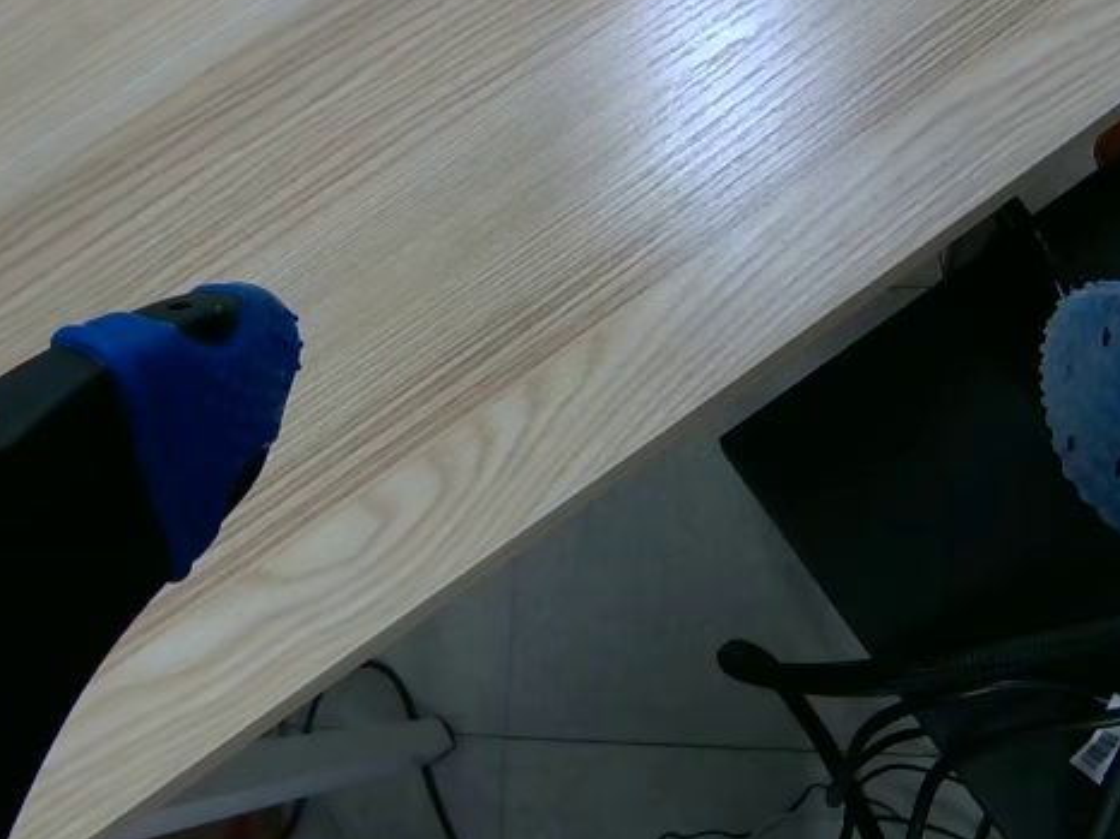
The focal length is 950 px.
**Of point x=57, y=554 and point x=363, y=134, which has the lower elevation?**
point x=363, y=134

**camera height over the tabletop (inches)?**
10 inches

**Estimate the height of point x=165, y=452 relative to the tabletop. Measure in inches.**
7 inches

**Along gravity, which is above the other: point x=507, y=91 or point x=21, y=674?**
point x=21, y=674

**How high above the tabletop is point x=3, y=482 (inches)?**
7 inches

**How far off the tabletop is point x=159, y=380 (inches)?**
7 inches

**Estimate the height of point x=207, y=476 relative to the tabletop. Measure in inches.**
6 inches

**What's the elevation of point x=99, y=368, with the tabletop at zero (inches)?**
7 inches

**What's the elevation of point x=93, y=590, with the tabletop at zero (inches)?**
7 inches

